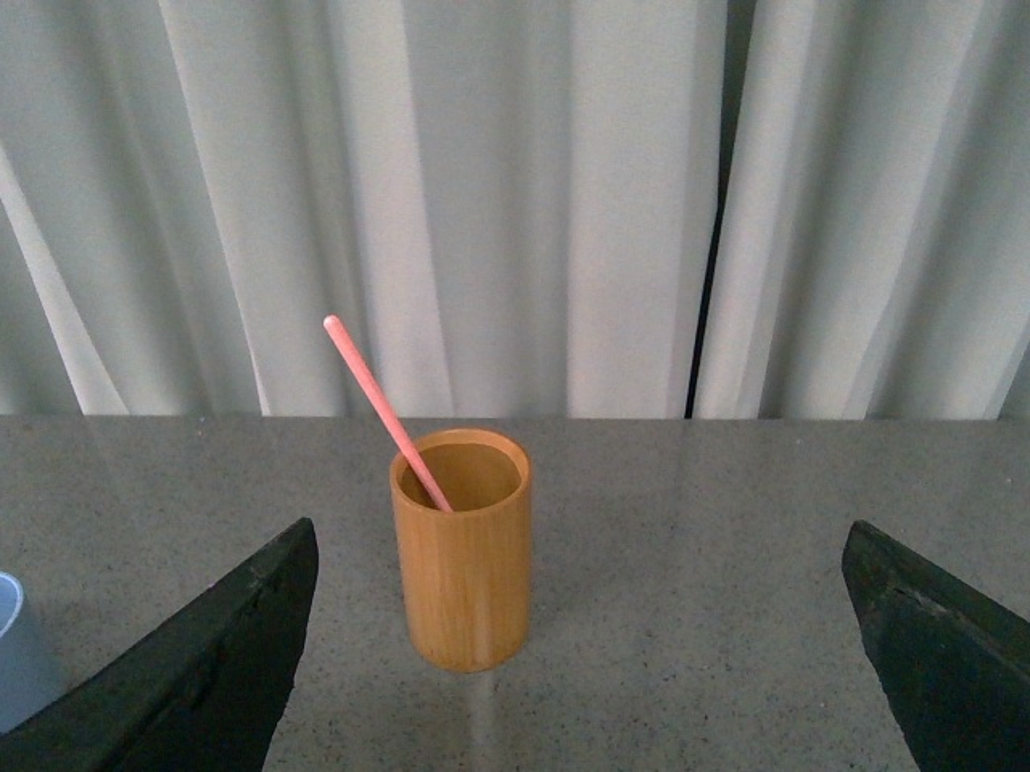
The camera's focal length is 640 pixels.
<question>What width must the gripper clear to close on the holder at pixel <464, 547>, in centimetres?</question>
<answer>7.3 centimetres</answer>
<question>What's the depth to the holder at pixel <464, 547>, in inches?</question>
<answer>13.2 inches</answer>
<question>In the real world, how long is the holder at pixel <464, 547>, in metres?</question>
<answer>0.146 metres</answer>
